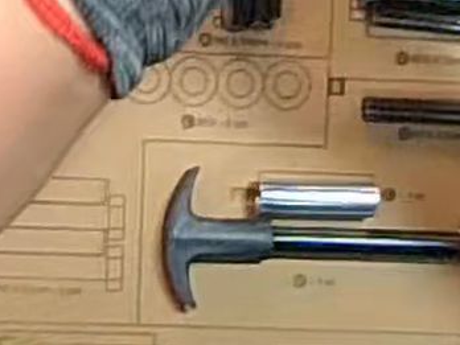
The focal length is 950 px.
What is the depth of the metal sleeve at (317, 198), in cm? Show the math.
Edge pixels: (252, 199), (380, 202)
Real size ≈ 5.4 cm
Size in pixels = √((380 − 252)² + (202 − 199)²) = 128 px
Distance = focal length × real size ÷ size in pixels = 950 × 5.4 ÷ 128 = 40.1 cm
